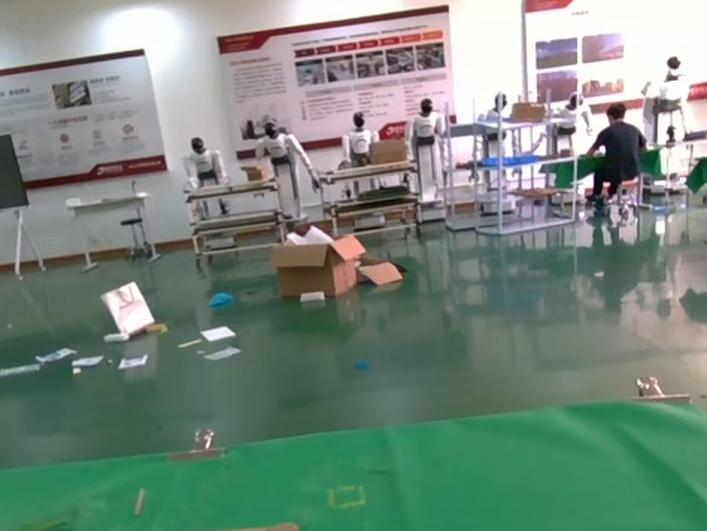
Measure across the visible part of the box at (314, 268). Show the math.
Real span ≈ 58.8 cm
Opposite edges: (278, 273), (355, 264)
Apparent span = sqrt((355 - 278)^2 + (273 - 264)^2) = 78 px
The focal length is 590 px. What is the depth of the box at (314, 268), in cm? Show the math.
Depth = focal length * real span / apparent span = 590 * 58.8 / 78 = 444.8 cm
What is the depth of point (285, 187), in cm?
675.6
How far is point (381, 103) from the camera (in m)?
6.436
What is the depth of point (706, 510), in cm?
52.4
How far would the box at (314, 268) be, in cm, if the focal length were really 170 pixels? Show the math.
Depth = focal length * real span / apparent span = 170 * 58.8 / 78 = 128.2 cm
